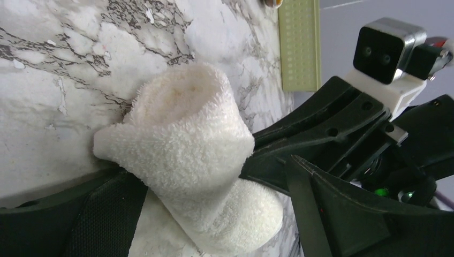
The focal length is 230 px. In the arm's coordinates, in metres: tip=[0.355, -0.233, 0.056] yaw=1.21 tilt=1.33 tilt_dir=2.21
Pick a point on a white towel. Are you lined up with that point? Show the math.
White towel: pixel (180, 142)
Where the gripper would land if lowered straight down: (217, 160)
Error right in the image ≈ -0.044 m
Error up in the image ≈ 0.010 m
Image right, in the arm's axes = (cos(yaw), sin(yaw)) = (cos(1.21), sin(1.21)) = (0.353, 0.936)
Image up, in the arm's axes = (-sin(yaw), cos(yaw)) = (-0.936, 0.353)
Move = error right * image right + error up * image up = -0.044 * (0.353, 0.936) + 0.010 * (-0.936, 0.353) = (-0.025, -0.038) m
New position = tip + move = (0.355, -0.233) + (-0.025, -0.038) = (0.330, -0.271) m
Distance to move = sqrt((-0.025)^2 + (-0.038)^2) = 0.045 m
Lined up (within 0.02 m)? 0.045 >= 0.02, so no
